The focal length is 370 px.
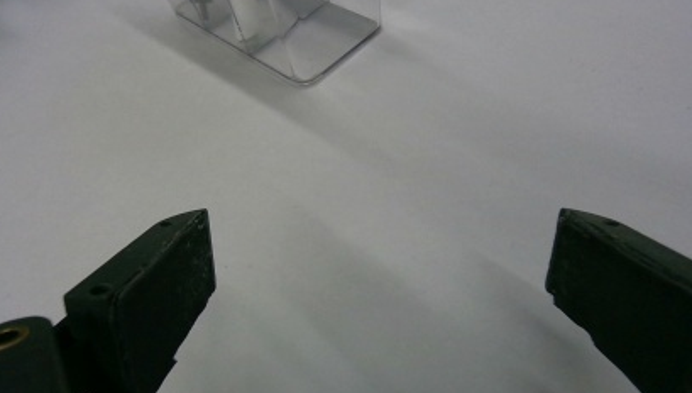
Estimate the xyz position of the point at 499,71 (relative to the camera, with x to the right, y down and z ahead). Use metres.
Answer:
(0.070, -0.056, 0.166)

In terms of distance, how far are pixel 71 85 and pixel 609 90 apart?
0.266m

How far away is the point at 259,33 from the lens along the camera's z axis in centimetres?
16.8

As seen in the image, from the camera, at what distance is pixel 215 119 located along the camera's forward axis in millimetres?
173

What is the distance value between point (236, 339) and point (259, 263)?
26 mm

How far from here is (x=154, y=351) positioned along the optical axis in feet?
0.216

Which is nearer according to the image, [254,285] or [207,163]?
[254,285]

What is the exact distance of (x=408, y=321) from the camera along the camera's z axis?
114 millimetres

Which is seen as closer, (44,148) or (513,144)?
(513,144)

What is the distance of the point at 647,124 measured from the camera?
14.1cm

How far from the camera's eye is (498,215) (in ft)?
0.422

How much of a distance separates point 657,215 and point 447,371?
0.088m

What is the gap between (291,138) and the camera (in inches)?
6.33

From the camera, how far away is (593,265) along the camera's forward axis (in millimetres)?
74

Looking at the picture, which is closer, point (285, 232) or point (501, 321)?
point (501, 321)

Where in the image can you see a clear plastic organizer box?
(280, 27)

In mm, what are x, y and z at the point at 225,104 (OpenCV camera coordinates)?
(-58, -45, 177)

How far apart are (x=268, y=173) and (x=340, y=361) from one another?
78 millimetres
